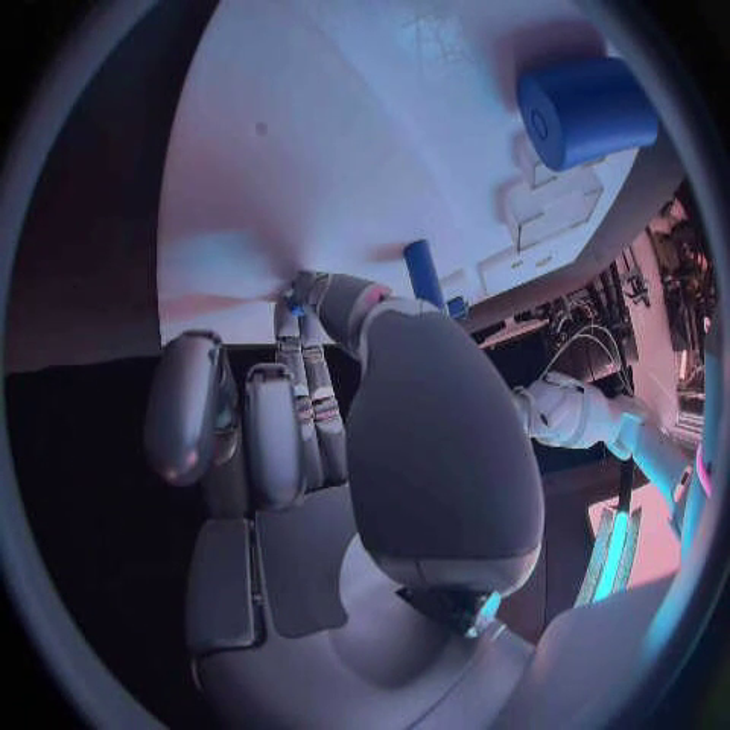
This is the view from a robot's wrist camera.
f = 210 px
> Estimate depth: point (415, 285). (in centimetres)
10.8 cm.
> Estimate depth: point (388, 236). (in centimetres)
10.8 cm.
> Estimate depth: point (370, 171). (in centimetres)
6.8 cm.
